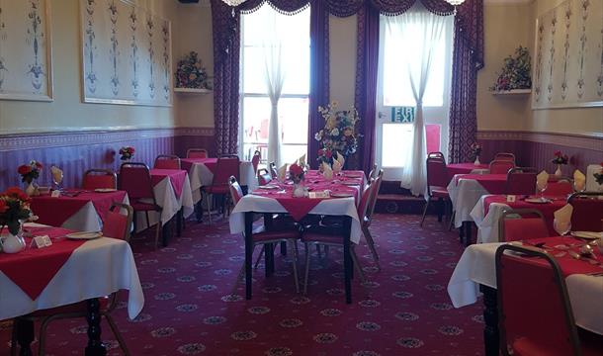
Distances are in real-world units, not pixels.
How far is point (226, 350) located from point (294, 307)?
929mm

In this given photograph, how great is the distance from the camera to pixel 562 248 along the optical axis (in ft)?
9.73

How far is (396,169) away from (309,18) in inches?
111

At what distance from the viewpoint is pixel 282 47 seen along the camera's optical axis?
30.1 feet

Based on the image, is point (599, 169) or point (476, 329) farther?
point (599, 169)

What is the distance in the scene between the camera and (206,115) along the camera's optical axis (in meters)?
9.46

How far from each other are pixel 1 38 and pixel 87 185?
156cm

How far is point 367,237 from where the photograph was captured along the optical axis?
5465 mm

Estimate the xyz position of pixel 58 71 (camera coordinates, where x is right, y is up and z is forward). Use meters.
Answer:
(-2.45, 1.07, 5.74)

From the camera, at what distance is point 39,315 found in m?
2.94

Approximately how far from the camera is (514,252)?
107 inches

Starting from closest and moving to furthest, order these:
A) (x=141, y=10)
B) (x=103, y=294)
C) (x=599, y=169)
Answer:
(x=103, y=294) → (x=599, y=169) → (x=141, y=10)

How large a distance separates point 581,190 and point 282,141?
5515 mm

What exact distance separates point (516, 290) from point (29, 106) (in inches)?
180

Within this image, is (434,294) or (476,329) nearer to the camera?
(476,329)

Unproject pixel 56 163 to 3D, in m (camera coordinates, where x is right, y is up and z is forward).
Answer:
(-2.46, 0.14, 5.71)

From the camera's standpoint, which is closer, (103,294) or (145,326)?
(103,294)

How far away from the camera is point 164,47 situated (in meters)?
8.62

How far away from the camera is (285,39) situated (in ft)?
30.1

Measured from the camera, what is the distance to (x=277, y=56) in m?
9.18

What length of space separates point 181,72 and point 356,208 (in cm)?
525

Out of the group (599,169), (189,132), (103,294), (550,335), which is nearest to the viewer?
(550,335)

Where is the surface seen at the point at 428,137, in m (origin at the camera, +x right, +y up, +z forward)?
(2.07, 0.65, 9.29)
